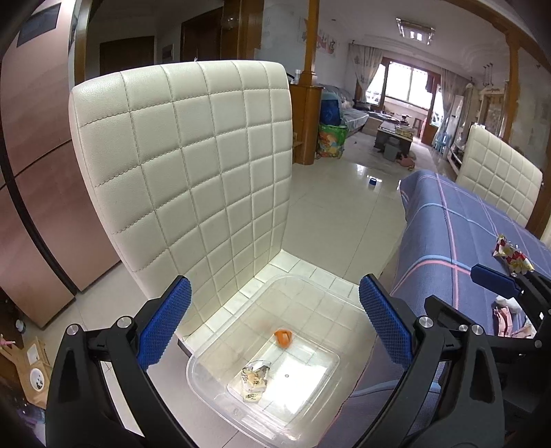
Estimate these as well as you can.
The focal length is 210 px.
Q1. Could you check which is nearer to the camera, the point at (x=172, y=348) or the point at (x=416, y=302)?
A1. The point at (x=416, y=302)

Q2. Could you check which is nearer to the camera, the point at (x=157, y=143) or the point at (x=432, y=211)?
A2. The point at (x=157, y=143)

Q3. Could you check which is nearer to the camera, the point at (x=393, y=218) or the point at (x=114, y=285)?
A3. The point at (x=114, y=285)

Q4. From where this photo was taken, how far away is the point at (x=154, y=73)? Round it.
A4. 18 cm

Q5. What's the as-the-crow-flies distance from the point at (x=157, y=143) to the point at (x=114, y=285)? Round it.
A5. 117 cm

